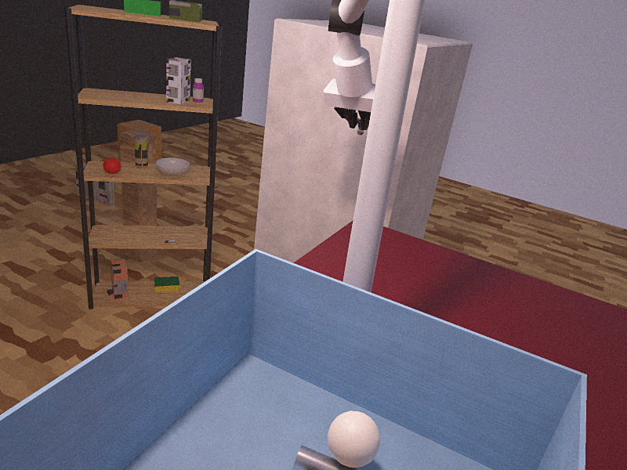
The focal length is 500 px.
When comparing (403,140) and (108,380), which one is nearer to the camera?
(108,380)

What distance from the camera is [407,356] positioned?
0.594 metres

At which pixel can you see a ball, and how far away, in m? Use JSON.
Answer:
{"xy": [353, 439], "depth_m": 0.512}

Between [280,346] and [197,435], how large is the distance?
0.520 ft

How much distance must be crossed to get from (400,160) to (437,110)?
9.48 inches

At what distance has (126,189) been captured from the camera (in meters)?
2.522

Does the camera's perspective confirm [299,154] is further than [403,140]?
Yes

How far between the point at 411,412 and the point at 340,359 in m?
0.108

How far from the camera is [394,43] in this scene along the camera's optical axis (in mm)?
577

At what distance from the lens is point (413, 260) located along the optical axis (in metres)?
1.054

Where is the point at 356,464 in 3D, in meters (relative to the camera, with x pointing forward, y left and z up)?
(0.517, -0.045, -0.237)

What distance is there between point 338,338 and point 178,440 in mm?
221

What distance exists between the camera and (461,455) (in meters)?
0.605

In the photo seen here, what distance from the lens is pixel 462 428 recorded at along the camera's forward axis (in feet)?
1.946

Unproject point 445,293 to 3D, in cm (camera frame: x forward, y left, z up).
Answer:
(95.0, -25.0, -11.1)

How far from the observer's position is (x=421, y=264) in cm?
104.3

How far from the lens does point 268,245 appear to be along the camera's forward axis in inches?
60.54

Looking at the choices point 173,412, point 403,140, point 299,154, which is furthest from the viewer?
point 299,154
